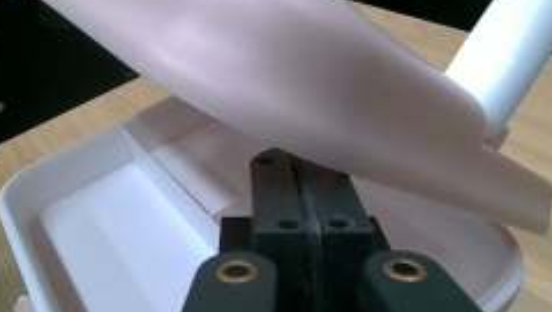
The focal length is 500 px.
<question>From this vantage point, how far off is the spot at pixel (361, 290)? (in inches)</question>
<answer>2.8 in</answer>
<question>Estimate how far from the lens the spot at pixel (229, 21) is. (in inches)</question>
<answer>3.3 in</answer>
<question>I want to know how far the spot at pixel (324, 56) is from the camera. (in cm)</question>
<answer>8.2 cm</answer>
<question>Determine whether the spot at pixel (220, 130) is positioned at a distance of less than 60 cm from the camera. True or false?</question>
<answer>True</answer>
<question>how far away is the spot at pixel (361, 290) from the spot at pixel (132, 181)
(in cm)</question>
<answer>23.4 cm</answer>
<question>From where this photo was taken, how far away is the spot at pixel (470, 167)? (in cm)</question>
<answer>11.0 cm</answer>
